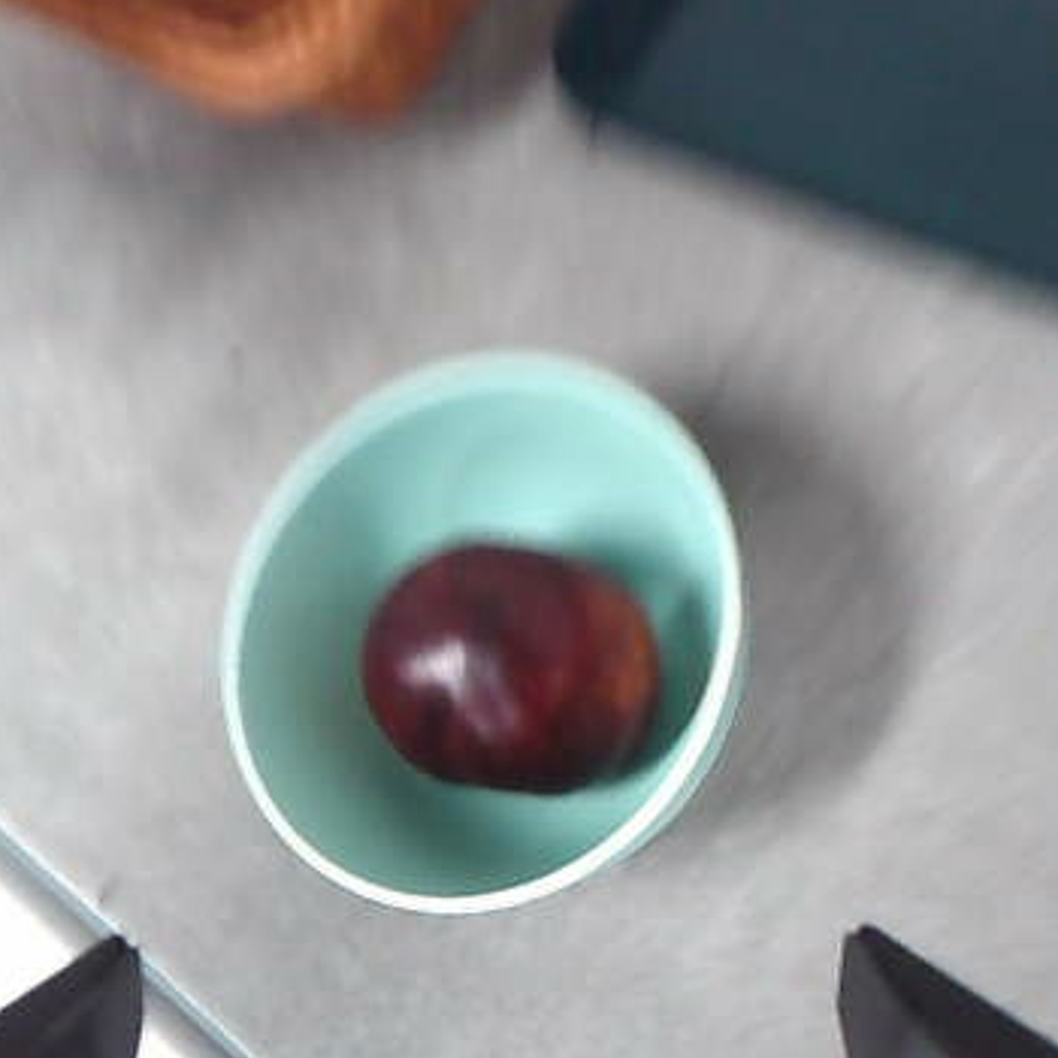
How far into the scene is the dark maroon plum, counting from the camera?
~27.4 cm
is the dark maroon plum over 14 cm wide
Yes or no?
No
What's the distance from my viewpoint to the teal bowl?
~32.1 cm
